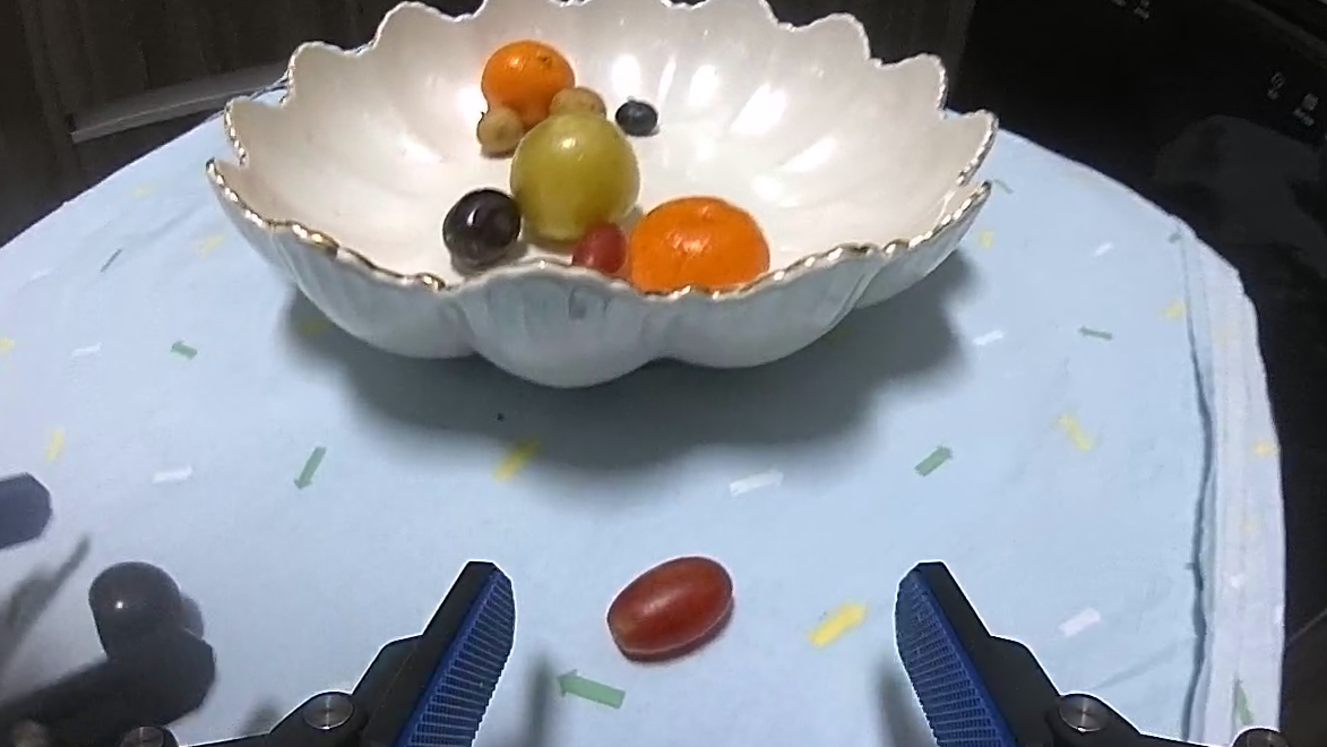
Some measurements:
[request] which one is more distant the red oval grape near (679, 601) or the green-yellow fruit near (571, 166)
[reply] green-yellow fruit
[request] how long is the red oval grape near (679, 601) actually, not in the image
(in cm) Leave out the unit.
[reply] 3
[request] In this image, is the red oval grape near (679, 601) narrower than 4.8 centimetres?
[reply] Yes.
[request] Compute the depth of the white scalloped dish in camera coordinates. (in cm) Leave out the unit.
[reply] 29
